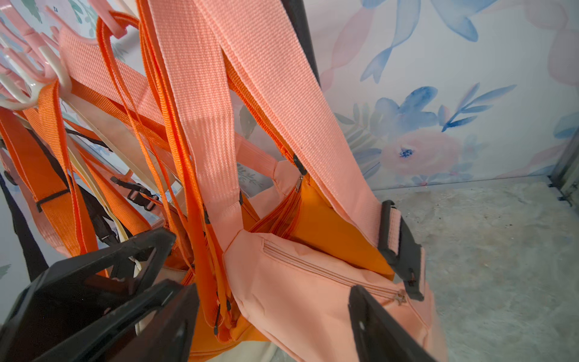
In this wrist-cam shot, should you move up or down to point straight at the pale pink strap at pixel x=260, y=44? up
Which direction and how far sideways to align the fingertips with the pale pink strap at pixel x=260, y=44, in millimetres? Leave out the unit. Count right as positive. -10
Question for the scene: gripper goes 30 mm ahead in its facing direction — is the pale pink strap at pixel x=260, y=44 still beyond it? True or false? true
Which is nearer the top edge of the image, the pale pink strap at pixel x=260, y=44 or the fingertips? the pale pink strap at pixel x=260, y=44
